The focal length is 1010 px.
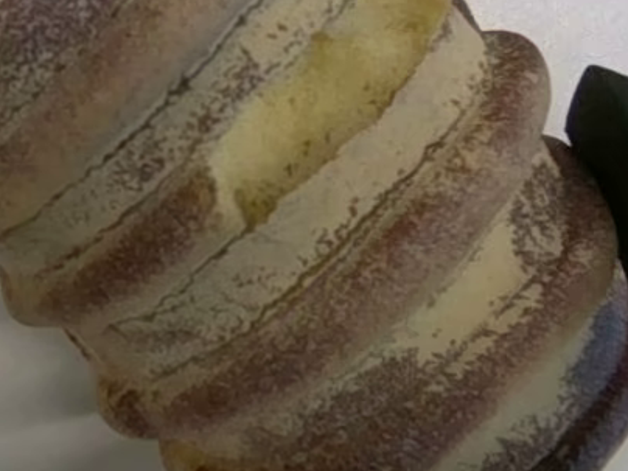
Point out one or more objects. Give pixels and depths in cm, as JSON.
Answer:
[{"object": "long bread", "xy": [111, 95], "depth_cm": 9.1}]

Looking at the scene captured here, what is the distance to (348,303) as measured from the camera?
0.10 metres

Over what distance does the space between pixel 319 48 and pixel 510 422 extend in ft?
0.15

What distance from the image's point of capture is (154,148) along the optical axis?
0.316ft

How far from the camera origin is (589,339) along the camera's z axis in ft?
0.40

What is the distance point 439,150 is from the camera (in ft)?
0.35

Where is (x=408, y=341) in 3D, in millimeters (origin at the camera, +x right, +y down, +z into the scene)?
(9, 11, 107)

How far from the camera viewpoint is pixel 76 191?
0.318 feet

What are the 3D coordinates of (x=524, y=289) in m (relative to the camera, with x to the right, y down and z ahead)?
(0.022, 0.006, 0.113)

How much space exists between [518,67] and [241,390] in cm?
4.7

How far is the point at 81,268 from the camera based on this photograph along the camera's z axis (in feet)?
0.33

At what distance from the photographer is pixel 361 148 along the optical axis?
0.340 ft

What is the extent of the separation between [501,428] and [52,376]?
59mm

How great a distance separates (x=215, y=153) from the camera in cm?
10.0
